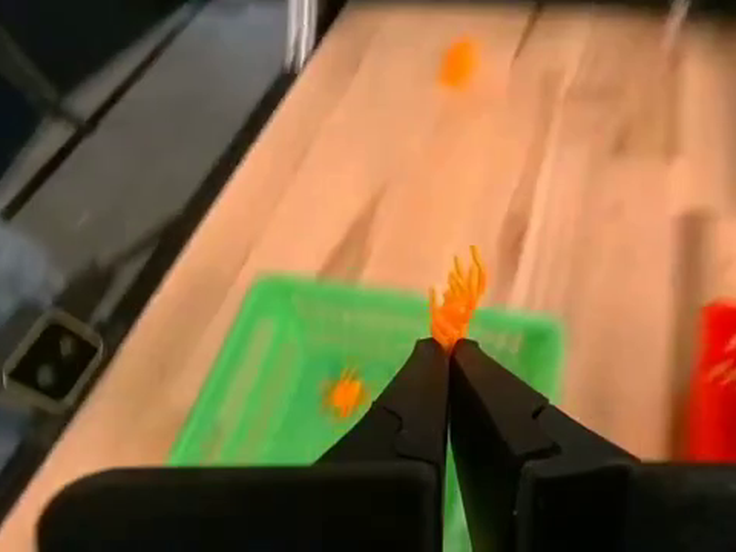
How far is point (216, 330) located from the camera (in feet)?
1.03

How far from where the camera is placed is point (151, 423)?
28.8 centimetres

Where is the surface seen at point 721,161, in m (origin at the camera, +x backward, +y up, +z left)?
(-0.312, 0.076, -0.236)

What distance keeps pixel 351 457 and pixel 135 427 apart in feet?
0.89

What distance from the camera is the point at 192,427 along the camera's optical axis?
0.22 m

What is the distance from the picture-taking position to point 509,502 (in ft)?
0.20

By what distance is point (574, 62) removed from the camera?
1.301 ft

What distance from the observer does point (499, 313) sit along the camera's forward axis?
22.8 cm

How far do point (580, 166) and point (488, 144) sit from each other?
68mm

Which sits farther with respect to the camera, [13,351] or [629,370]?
[13,351]

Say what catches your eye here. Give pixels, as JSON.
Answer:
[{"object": "orange trinket", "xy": [456, 299]}]

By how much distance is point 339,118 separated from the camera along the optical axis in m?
0.41

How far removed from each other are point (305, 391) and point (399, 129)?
21.9 centimetres

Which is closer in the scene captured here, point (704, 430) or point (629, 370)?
point (704, 430)

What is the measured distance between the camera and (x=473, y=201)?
13.16 inches

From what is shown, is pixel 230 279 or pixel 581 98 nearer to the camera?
pixel 230 279

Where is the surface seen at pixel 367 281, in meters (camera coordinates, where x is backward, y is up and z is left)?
(-0.314, -0.003, 0.000)

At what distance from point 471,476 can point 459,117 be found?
346 mm
